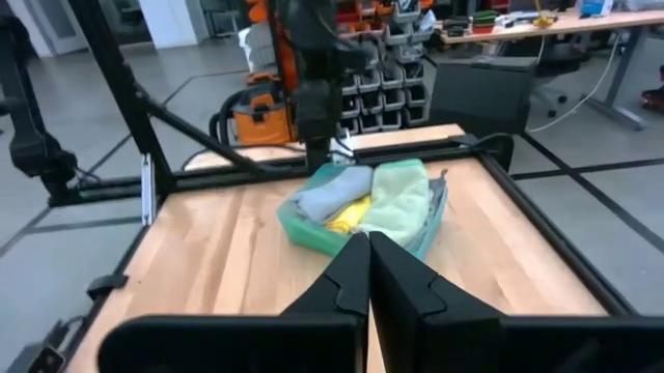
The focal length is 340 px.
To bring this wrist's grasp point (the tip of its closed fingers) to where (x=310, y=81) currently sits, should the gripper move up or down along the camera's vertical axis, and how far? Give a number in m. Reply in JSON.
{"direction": "up", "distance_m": 0.191}

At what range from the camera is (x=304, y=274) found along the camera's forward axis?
0.542 m

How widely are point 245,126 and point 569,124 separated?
99.76 inches

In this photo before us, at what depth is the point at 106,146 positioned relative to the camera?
10.201 ft

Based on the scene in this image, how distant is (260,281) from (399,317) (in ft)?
1.644

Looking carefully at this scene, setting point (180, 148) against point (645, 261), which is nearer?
point (645, 261)

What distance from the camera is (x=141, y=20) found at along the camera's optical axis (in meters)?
5.511

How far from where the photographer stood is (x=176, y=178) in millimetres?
807

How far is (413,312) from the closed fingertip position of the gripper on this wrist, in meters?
0.048

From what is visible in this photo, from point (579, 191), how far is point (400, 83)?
1.294 metres

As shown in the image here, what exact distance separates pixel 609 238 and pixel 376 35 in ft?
5.818

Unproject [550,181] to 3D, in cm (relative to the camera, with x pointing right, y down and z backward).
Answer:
(136.2, -4.1, -208.0)

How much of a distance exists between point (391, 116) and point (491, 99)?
70.2 centimetres

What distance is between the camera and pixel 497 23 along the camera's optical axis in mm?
2328

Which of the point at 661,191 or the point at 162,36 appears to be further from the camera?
the point at 162,36

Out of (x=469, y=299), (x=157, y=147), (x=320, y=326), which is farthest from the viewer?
(x=157, y=147)

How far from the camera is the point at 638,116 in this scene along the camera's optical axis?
8.575 ft

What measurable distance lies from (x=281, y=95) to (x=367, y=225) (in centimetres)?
210.8

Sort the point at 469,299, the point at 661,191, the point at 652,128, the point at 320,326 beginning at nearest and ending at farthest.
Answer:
1. the point at 320,326
2. the point at 469,299
3. the point at 661,191
4. the point at 652,128

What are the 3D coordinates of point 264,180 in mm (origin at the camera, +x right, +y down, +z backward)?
(-158, -18, -779)

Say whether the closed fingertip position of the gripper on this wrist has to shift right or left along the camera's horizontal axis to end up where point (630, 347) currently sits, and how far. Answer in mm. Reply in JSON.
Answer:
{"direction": "right", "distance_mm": 21}

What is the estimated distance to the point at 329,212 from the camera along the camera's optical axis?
55.8 cm

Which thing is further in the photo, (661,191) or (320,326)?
(661,191)

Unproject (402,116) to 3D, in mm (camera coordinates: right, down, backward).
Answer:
(510, -525, -2454)

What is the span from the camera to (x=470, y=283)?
493 mm

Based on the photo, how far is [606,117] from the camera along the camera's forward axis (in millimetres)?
2693

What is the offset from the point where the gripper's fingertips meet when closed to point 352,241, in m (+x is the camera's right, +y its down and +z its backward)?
(-0.005, -0.003, 0.013)
